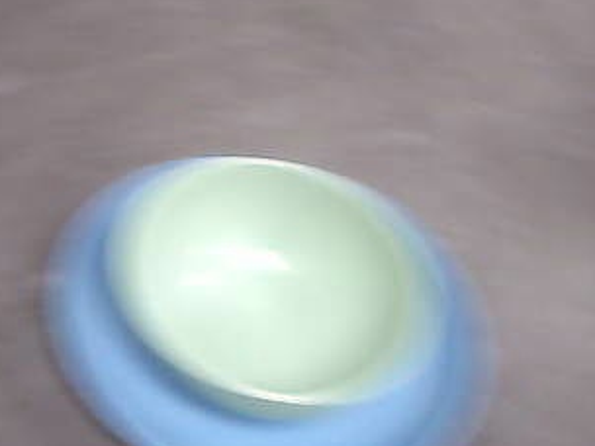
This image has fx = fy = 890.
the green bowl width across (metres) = 0.145
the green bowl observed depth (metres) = 0.459
